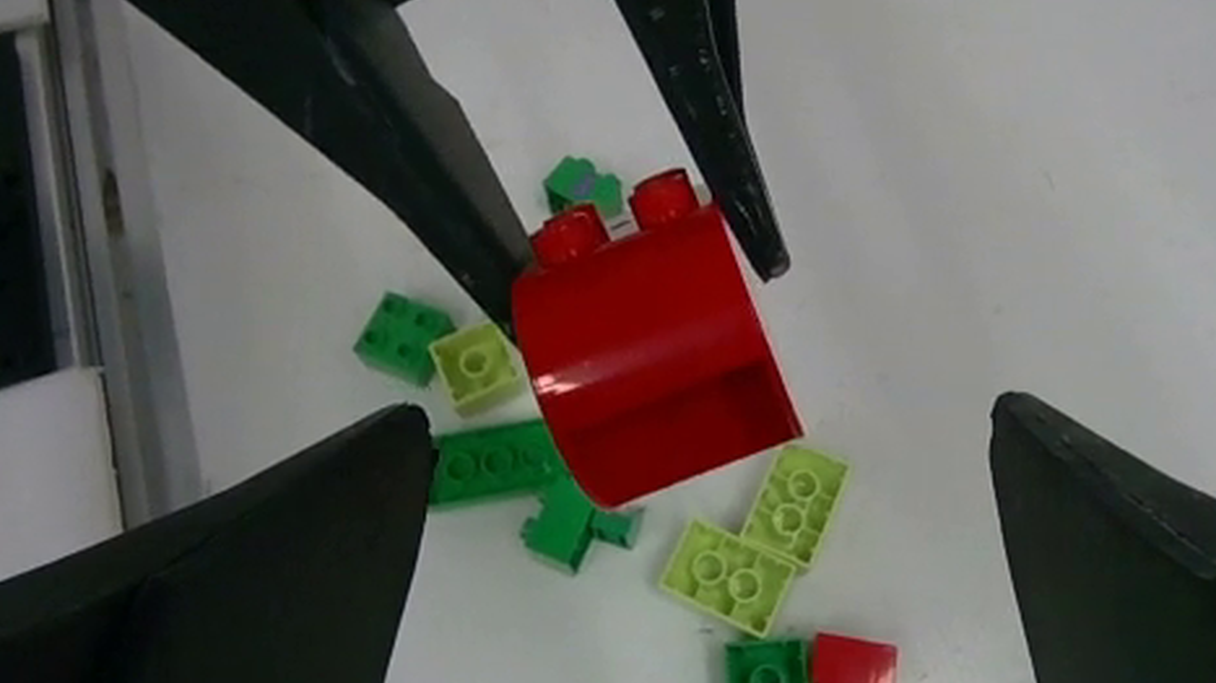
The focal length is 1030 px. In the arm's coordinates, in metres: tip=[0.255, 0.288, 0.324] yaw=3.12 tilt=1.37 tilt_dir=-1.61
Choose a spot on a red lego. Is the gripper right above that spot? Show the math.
Red lego: pixel (640, 333)
Going straight down, the gripper lands at: (709, 422)
Error right in the picture ≈ -0.010 m
Error up in the picture ≈ 0.007 m
Picture right, in the arm's axes = (cos(yaw), sin(yaw)) = (cos(3.12), sin(3.12)) = (-1.000, 0.022)
Picture up, in the arm's axes = (-sin(yaw), cos(yaw)) = (-0.022, -1.000)
Move = error right × picture right + error up × picture up = -0.010 × (-1.000, 0.022) + 0.007 × (-0.022, -1.000) = (0.010, -0.007) m
Goal = tip + move = (0.255, 0.288) + (0.010, -0.007) = (0.265, 0.281) m
Length of the move = √(0.010² + (-0.007)²) = 0.012 m
Lined up (within 0.02 m)? 0.012 < 0.02, so yes
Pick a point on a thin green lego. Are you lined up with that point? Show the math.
Thin green lego: pixel (788, 518)
Going straight down, the gripper lands at: (709, 422)
Error right in the picture ≈ 0.049 m
Error up in the picture ≈ 0.066 m, ignoring height (the point only appears below the landing spot because of the viewpoint)
Picture right, in the arm's axes = (cos(yaw), sin(yaw)) = (cos(3.12), sin(3.12)) = (-1.000, 0.022)
Picture up, in the arm's axes = (-sin(yaw), cos(yaw)) = (-0.022, -1.000)
Move = error right × picture right + error up × picture up = 0.049 × (-1.000, 0.022) + 0.066 × (-0.022, -1.000) = (-0.050, -0.065) m
Goal = tip + move = (0.255, 0.288) + (-0.050, -0.065) = (0.205, 0.223) m
Length of the move = √((-0.050)² + (-0.065)²) = 0.082 m
Lined up (within 0.02 m)? 0.082 ≥ 0.02, so no
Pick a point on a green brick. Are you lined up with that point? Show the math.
Green brick: pixel (721, 575)
Going straight down, the gripper lands at: (709, 422)
Error right in the picture ≈ 0.020 m
Error up in the picture ≈ 0.042 m, ignoring height (the point only appears below the landing spot because of the viewpoint)
Picture right, in the arm's axes = (cos(yaw), sin(yaw)) = (cos(3.12), sin(3.12)) = (-1.000, 0.022)
Picture up, in the arm's axes = (-sin(yaw), cos(yaw)) = (-0.022, -1.000)
Move = error right × picture right + error up × picture up = 0.020 × (-1.000, 0.022) + 0.042 × (-0.022, -1.000) = (-0.021, -0.042) m
Goal = tip + move = (0.255, 0.288) + (-0.021, -0.042) = (0.234, 0.246) m
Length of the move = √((-0.021)² + (-0.042)²) = 0.047 m
Lined up (within 0.02 m)? 0.047 ≥ 0.02, so no
